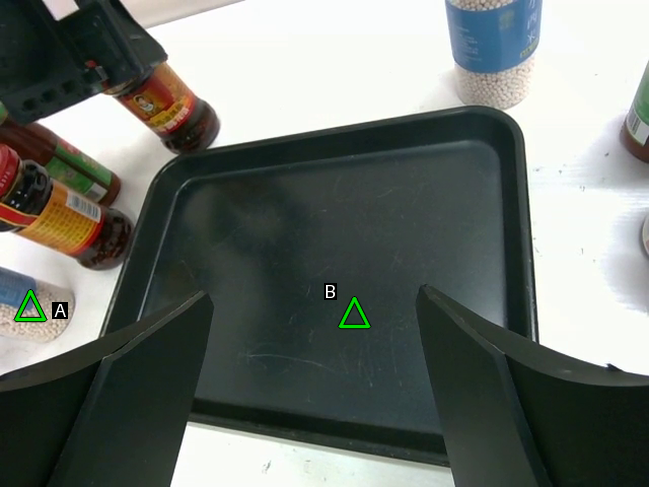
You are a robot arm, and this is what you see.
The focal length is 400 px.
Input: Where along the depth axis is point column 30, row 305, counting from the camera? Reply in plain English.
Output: The depth is 37.5 centimetres.
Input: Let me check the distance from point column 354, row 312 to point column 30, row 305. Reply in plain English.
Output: Best guess: 31.4 centimetres.
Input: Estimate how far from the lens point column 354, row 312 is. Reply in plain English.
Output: It's 28.7 centimetres away.
